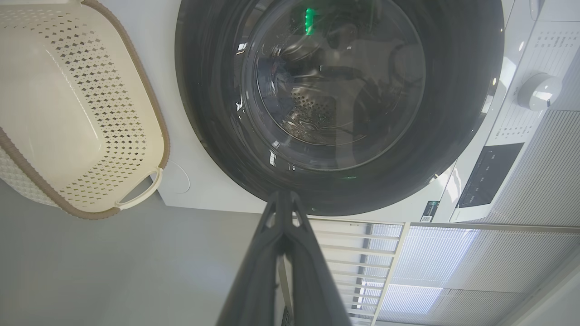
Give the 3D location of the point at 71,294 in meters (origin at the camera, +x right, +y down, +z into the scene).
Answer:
(-0.390, 0.241, 0.371)

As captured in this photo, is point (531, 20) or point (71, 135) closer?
point (531, 20)

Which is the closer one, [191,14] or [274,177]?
[191,14]

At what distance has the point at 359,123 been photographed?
400mm

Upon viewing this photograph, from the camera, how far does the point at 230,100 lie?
0.372 metres

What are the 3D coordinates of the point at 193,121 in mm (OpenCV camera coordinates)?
(-169, -67, 388)

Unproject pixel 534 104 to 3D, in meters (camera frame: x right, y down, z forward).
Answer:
(0.374, -0.084, 0.320)

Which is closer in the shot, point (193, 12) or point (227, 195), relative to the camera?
point (193, 12)

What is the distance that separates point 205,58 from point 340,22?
21.3 cm

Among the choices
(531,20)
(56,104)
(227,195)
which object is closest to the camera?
(531,20)

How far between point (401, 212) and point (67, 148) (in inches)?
25.69

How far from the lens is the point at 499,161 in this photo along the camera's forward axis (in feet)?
1.258

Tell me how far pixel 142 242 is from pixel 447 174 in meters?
0.691

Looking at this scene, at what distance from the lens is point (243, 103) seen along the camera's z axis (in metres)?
0.393

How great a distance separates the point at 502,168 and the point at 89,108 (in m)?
0.781

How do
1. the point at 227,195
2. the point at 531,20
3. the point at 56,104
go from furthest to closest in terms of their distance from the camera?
the point at 227,195, the point at 56,104, the point at 531,20

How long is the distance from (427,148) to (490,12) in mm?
191

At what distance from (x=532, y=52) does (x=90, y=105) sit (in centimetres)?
72.7

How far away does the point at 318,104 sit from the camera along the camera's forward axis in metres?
0.410

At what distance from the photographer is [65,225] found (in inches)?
14.46

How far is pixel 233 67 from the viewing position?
355 millimetres

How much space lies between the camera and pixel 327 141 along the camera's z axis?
1.410 ft

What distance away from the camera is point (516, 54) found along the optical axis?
28.9 centimetres
